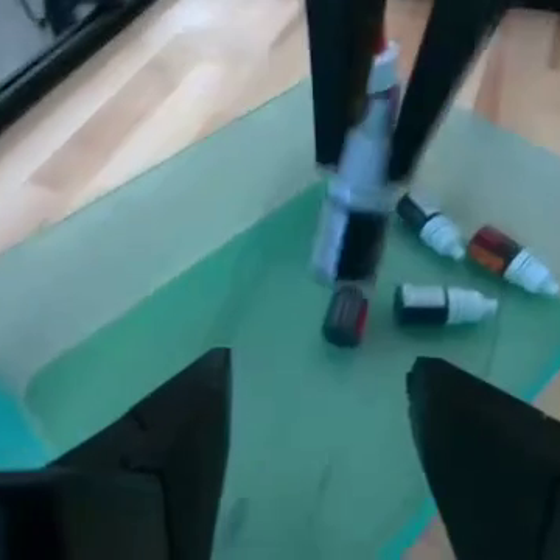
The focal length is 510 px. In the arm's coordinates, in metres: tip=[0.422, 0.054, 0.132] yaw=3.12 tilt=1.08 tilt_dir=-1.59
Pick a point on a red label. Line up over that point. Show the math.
Red label: pixel (498, 254)
Going straight down, the gripper lands at: (310, 536)
Error right in the image ≈ 0.101 m
Error up in the image ≈ 0.125 m
Image right, in the arm's axes = (cos(yaw), sin(yaw)) = (cos(3.12), sin(3.12)) = (-1.000, 0.022)
Image up, in the arm's axes = (-sin(yaw), cos(yaw)) = (-0.022, -1.000)
Move = error right × image right + error up × image up = 0.101 × (-1.000, 0.022) + 0.125 × (-0.022, -1.000) = (-0.104, -0.123) m
Goal = tip + move = (0.422, 0.054) + (-0.104, -0.123) = (0.318, -0.069) m
Distance to move = √((-0.104)² + (-0.123)²) = 0.161 m
Lined up to begin with (within 0.02 m)? 0.161 ≥ 0.02, so no
